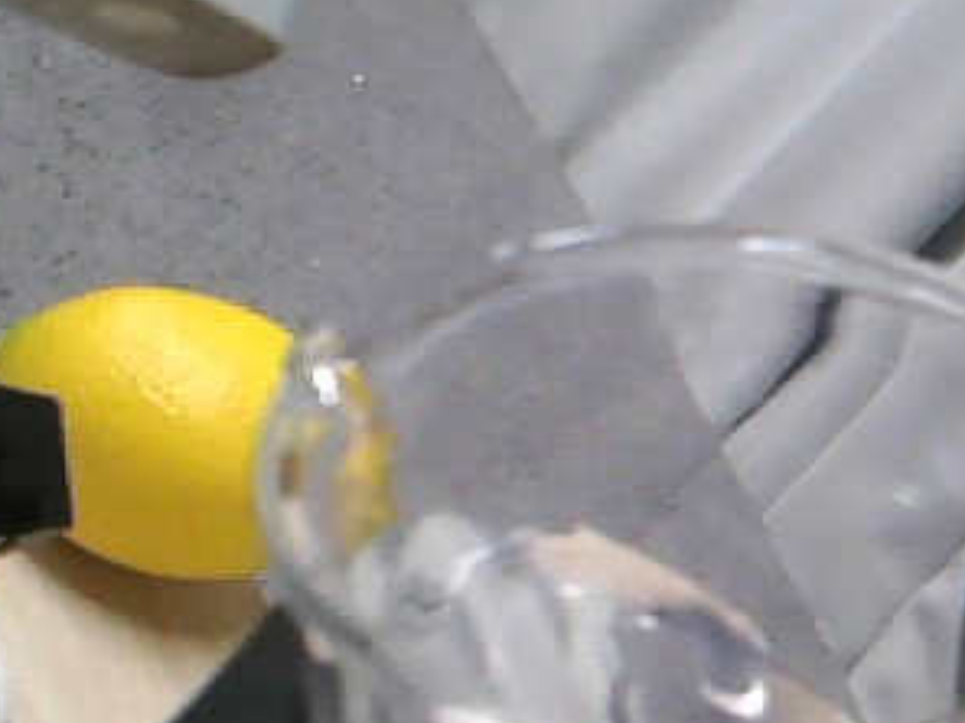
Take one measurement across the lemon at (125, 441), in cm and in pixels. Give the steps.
True size: about 6.2 cm
Opposite edges: (112, 557), (144, 289)
Apparent size = sqrt((144 - 112)^2 + (557 - 289)^2) = 270 px
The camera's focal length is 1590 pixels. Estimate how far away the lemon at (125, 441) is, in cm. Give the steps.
Depth = focal length * true size / apparent size = 1590 * 6.2 / 270 = 36.5 cm
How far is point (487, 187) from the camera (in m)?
0.750
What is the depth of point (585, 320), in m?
0.125
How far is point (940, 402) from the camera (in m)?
0.114
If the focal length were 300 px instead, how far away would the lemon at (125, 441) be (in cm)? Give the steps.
Depth = focal length * true size / apparent size = 300 * 6.2 / 270 = 6.9 cm
